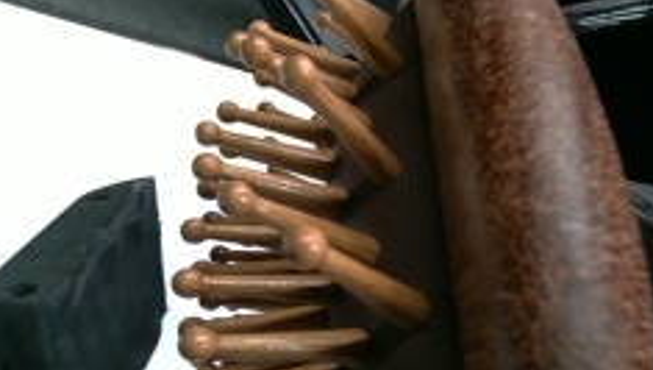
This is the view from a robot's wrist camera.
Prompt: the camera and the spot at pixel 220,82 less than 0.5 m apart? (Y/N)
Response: Y.

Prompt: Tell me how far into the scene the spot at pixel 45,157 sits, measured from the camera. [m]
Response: Approximately 0.25 m.

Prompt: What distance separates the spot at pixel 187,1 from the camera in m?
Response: Approximately 1.39 m.

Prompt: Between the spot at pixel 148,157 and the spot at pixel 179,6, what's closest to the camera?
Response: The spot at pixel 148,157.

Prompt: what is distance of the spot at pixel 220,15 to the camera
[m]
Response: Approximately 1.43 m.

